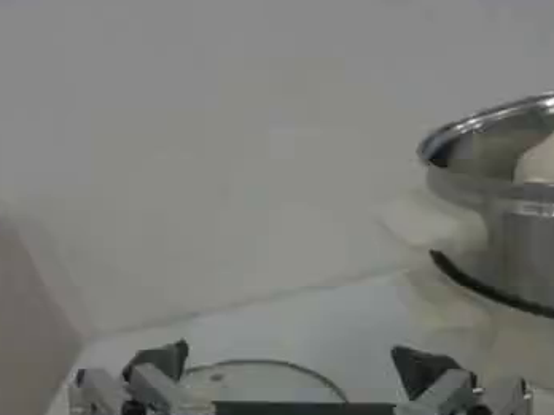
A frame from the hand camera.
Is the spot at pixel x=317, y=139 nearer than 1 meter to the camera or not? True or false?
true

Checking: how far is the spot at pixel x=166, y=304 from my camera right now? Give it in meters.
0.715

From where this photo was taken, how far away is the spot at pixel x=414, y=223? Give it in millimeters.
315

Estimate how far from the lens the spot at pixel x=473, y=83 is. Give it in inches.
25.2

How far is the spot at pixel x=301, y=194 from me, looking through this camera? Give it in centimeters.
67.8

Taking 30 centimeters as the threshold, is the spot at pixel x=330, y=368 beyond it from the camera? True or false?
true

